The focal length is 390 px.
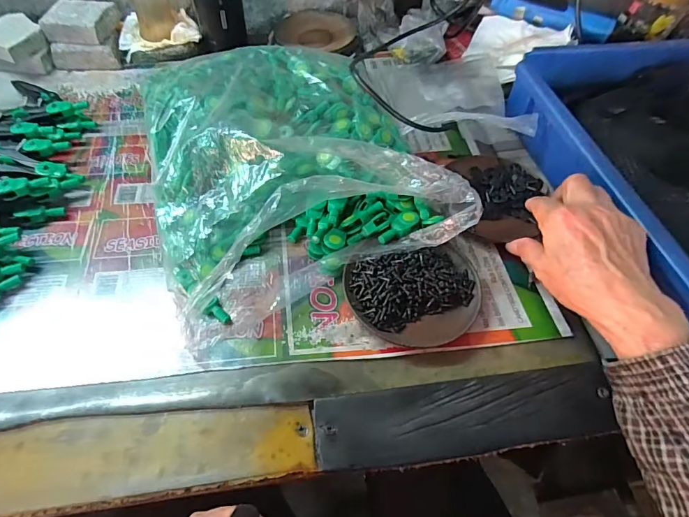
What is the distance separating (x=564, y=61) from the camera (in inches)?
19.38

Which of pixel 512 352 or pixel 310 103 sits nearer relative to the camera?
pixel 512 352

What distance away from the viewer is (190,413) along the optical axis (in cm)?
28.4

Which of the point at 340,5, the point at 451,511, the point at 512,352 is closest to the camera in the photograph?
the point at 512,352

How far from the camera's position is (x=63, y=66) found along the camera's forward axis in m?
0.528

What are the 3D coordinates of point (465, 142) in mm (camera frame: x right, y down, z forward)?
(145, -141, 490)

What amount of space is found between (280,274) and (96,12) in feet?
1.596

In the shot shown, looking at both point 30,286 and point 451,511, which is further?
point 451,511

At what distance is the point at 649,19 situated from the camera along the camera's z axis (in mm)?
586

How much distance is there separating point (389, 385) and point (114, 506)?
0.210 metres

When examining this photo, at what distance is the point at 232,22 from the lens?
1.804 feet

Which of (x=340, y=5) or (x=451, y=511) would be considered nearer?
(x=451, y=511)

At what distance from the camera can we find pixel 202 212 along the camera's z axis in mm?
335

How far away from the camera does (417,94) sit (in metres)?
0.504

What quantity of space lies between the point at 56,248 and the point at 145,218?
3.31 inches

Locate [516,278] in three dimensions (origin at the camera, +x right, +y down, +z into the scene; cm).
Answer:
(15.8, 1.9, 38.0)

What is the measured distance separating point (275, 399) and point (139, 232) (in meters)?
0.218

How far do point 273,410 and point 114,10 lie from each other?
602mm

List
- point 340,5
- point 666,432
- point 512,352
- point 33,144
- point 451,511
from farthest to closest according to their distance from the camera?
1. point 340,5
2. point 451,511
3. point 33,144
4. point 512,352
5. point 666,432

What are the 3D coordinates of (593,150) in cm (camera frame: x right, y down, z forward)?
(22.5, -9.8, 37.7)

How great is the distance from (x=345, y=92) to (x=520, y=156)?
222 millimetres

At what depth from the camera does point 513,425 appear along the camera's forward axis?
0.293 meters

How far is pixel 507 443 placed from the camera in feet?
0.938
